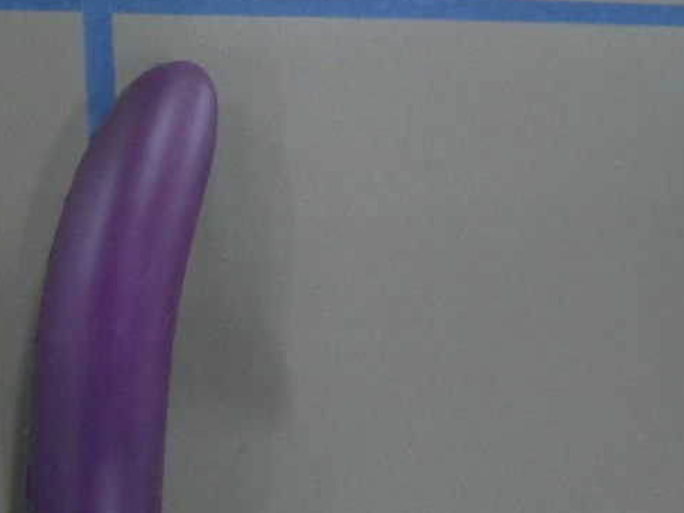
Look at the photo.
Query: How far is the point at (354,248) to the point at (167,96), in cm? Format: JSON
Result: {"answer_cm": 8.8}
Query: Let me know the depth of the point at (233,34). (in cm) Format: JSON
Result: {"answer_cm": 23.9}
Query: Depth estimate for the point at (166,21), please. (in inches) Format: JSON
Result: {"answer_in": 9.1}
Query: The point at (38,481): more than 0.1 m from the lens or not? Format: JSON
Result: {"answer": true}
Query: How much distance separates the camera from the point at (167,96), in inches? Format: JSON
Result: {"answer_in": 7.9}
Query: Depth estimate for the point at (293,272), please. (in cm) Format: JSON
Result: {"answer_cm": 23.8}
